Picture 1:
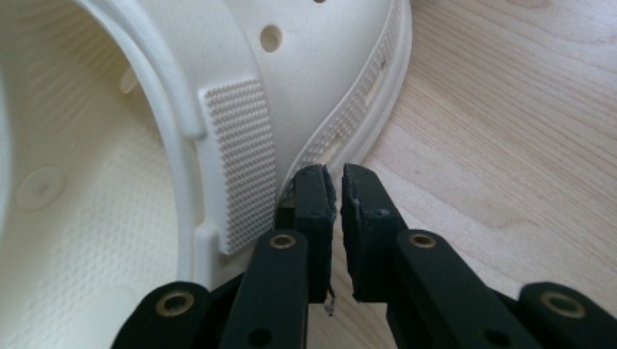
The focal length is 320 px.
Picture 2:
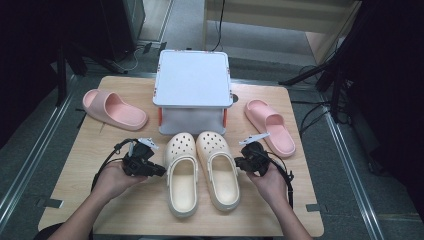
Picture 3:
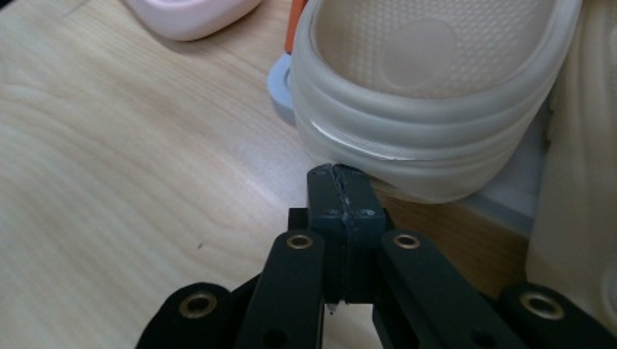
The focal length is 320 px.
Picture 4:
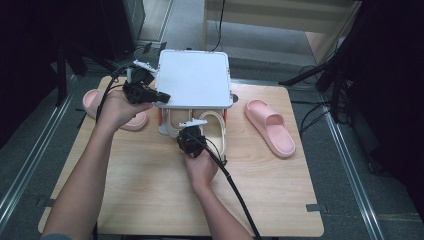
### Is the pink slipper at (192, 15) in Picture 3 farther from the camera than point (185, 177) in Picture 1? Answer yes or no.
yes

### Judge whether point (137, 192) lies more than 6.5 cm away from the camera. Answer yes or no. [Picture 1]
yes

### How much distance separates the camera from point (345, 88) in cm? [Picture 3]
8.6 cm

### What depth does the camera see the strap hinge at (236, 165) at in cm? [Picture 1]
7.5 cm

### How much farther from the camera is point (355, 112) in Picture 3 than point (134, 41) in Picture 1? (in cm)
2.1 cm

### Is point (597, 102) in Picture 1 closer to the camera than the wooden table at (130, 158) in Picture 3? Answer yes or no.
yes

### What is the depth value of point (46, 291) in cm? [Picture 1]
13.5 cm

